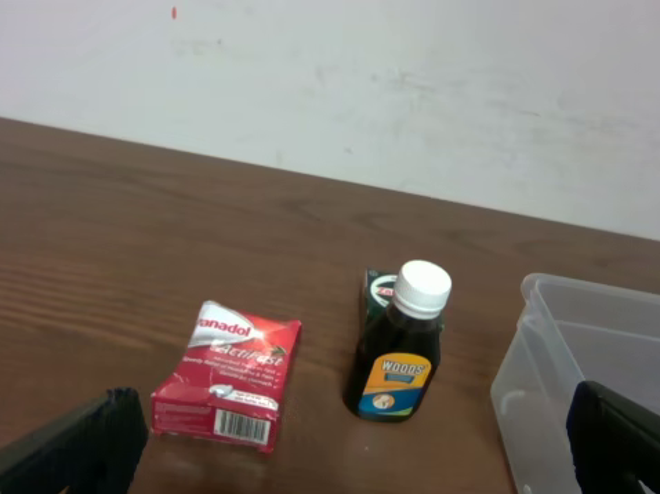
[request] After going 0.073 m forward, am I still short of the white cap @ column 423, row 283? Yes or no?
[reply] Yes
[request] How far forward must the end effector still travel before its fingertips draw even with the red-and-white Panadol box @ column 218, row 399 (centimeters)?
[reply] About 11.3 cm
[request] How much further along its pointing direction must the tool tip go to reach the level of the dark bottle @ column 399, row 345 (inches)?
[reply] About 5.4 in
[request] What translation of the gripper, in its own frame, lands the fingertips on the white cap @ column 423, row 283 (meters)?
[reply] Right: 0.043 m / down: 0.052 m / forward: 0.142 m
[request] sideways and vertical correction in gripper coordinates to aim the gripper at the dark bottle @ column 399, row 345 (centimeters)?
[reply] Right: 3.2 cm / down: 9.1 cm
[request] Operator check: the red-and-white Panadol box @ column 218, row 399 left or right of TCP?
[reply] Left
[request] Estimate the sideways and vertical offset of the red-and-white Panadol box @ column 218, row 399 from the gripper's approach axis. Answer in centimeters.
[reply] Left: 6.9 cm / down: 11.0 cm
